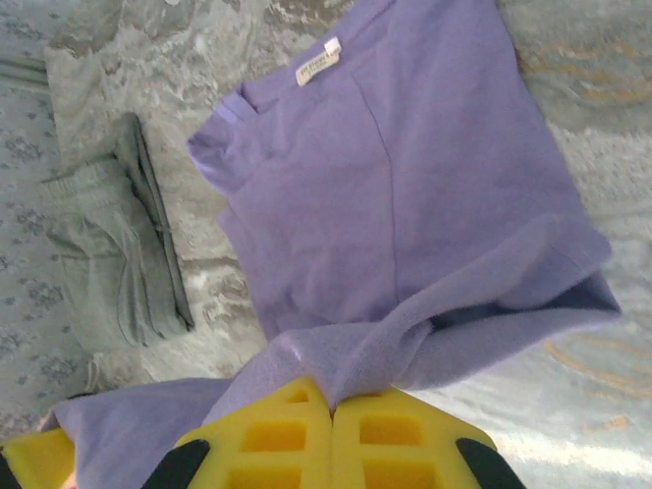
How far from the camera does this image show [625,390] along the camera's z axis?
0.670 feet

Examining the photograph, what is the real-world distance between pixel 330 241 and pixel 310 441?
24.2cm

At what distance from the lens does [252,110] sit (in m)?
0.34

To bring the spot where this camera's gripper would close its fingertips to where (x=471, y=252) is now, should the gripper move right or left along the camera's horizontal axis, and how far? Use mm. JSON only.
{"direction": "right", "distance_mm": 86}

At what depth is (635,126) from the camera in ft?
0.63

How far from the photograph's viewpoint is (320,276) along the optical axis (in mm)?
308

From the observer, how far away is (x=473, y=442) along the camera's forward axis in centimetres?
6.1

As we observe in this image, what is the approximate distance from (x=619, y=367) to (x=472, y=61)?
0.611 feet

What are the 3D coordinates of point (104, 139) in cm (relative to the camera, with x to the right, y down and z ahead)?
(-27.7, -13.2, 49.0)

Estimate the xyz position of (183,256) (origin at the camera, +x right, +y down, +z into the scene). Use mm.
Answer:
(-155, 12, 430)

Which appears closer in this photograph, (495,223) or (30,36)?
(495,223)

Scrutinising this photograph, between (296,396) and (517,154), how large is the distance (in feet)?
0.65

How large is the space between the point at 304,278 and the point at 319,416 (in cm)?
24.9

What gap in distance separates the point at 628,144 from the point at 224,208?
31.1cm

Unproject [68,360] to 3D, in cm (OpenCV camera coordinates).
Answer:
(-40.4, 18.0, 61.5)

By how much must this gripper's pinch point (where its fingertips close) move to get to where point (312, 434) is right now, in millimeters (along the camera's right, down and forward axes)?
(-4, -4, -28)

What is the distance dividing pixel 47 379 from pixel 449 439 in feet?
2.31

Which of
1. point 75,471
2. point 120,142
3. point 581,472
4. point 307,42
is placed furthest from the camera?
point 120,142

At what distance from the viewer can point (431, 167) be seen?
0.25 m

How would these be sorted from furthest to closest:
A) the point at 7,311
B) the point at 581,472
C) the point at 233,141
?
the point at 7,311, the point at 233,141, the point at 581,472

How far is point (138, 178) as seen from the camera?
0.44m

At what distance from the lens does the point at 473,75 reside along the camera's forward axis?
232mm

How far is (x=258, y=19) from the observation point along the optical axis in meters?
0.33

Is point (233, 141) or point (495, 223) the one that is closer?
point (495, 223)

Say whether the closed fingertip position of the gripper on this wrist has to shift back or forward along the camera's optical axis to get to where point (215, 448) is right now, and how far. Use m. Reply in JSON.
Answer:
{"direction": "back", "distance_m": 0.032}

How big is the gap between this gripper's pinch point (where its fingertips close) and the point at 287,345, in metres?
0.02
